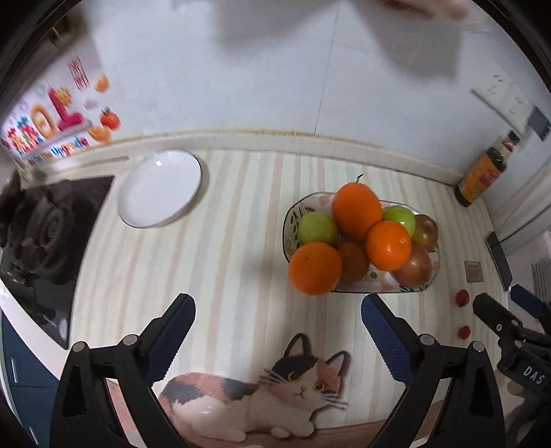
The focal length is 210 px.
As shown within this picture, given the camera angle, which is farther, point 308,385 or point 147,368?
point 308,385

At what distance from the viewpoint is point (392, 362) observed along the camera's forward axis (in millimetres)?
69

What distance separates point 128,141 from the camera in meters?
0.367

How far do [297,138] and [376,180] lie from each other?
17.8 centimetres

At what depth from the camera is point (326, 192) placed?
1.082 feet

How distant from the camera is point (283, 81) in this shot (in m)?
0.269

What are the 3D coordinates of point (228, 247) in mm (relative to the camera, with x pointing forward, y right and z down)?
(313, -73, 21)

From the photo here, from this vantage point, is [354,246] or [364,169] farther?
[364,169]

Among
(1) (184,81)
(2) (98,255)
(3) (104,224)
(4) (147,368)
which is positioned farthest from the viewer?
(3) (104,224)

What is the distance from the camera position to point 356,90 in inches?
10.47

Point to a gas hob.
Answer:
[37, 234]

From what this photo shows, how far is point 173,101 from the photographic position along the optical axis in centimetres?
29.7

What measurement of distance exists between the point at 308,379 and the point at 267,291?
139mm

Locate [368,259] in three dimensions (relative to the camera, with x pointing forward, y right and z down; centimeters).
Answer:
(25.3, 11.8, 3.2)

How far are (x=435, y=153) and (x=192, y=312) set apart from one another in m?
0.512

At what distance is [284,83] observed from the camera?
272 mm

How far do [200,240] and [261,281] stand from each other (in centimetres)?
11.7

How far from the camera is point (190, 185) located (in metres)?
0.341

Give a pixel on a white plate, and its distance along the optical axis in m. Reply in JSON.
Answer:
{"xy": [159, 187], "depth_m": 0.349}
